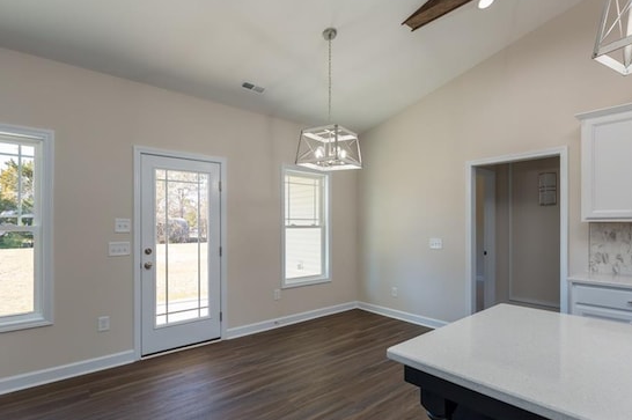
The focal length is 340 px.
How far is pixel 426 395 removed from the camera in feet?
3.86

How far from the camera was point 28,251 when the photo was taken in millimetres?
3089

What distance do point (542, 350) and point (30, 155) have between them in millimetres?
3976

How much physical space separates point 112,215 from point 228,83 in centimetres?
181

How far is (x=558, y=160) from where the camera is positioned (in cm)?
460

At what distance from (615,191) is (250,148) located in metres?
3.80

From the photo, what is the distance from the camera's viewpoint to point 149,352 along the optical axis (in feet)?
11.7

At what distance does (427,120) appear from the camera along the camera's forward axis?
4590 millimetres

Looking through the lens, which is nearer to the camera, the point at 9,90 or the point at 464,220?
the point at 9,90

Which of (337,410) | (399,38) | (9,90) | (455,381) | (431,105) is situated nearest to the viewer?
(455,381)

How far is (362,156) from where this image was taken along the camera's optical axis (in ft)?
18.1

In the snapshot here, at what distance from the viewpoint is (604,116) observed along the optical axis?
9.16 ft

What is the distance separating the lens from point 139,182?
3584 mm

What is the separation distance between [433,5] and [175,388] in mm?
4032

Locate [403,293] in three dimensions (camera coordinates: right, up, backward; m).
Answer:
(1.27, -1.21, -4.81)

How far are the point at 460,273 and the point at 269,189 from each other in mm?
2697

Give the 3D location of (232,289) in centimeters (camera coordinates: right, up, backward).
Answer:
(-102, -98, -417)

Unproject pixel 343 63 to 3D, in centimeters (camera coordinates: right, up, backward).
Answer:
(30, 159, -373)

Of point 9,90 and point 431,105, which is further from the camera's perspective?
point 431,105

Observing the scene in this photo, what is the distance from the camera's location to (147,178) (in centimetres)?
364

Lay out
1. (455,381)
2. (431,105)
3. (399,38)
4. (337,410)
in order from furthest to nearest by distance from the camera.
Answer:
(431,105)
(399,38)
(337,410)
(455,381)

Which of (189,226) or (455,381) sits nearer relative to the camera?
(455,381)

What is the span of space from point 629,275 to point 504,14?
2.77 m
